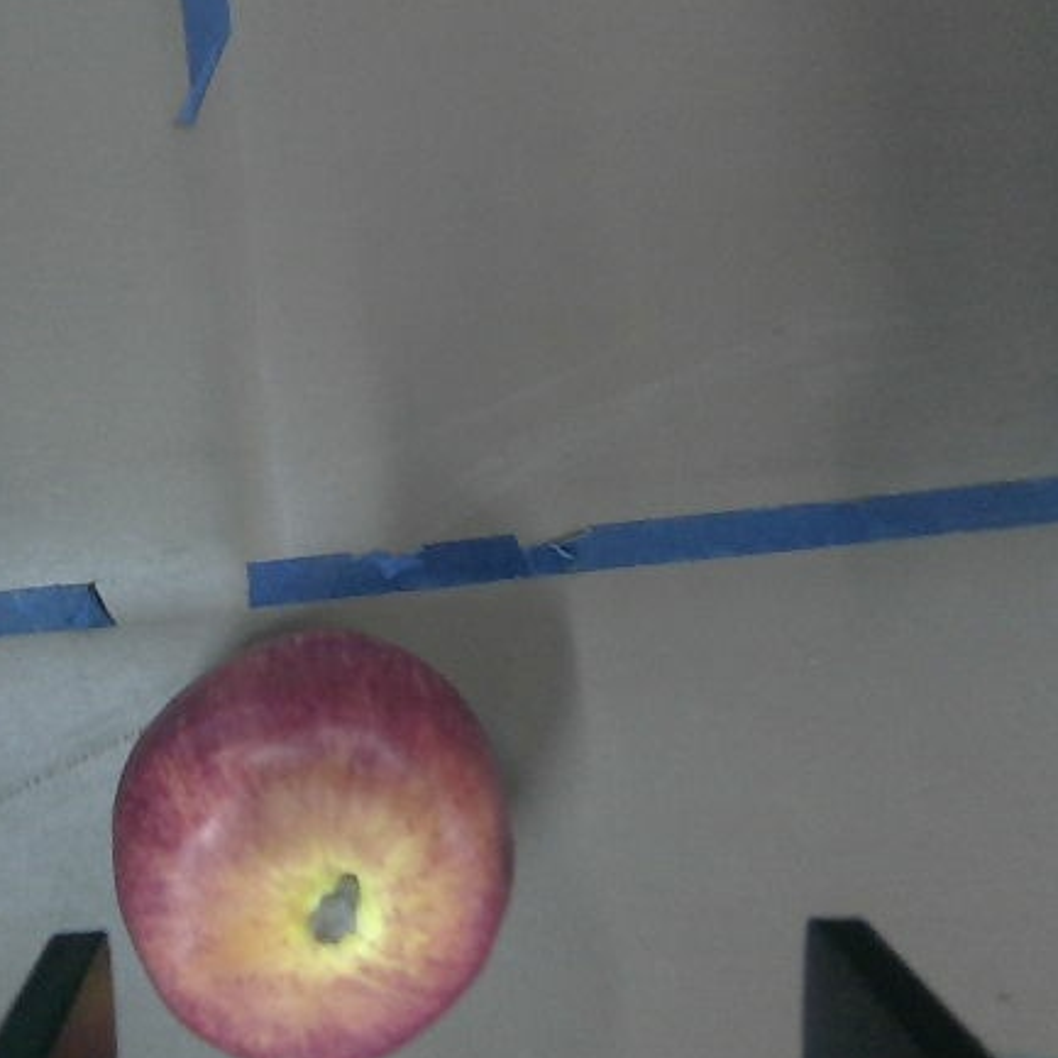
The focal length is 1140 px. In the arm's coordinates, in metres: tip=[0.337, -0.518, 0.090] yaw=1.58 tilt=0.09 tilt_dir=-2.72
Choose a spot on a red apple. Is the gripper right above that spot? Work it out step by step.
Red apple: at (316, 846)
Spot straight below the gripper: (444, 876)
Error right in the picture ≈ -0.021 m
Error up in the picture ≈ 0.006 m
Picture right, in the arm's axes = (cos(yaw), sin(yaw)) = (cos(1.58), sin(1.58)) = (-0.009, 1.000)
Picture up, in the arm's axes = (-sin(yaw), cos(yaw)) = (-1.000, -0.009)
Move = error right × picture right + error up × picture up = -0.021 × (-0.009, 1.000) + 0.006 × (-1.000, -0.009) = (-0.006, -0.021) m
Goal = tip + move = (0.337, -0.518) + (-0.006, -0.021) = (0.331, -0.539) m
Length of the move = √((-0.006)² + (-0.021)²) = 0.022 m
Lined up (within 0.02 m)? 0.022 ≥ 0.02, so no
